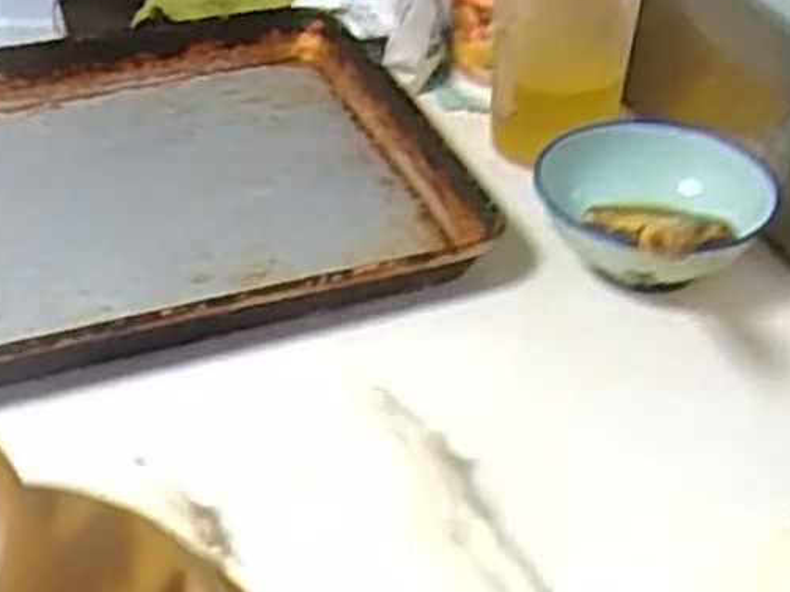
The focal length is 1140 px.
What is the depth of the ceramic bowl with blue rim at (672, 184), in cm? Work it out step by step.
Edges: (536, 193), (780, 195)
Real span ≈ 16.7 cm
Span in the image = sqrt((780 - 536)^2 + (195 - 193)^2) = 244 px
Depth = focal length * real span / span in the image = 1140 * 16.7 / 244 = 78.0 cm
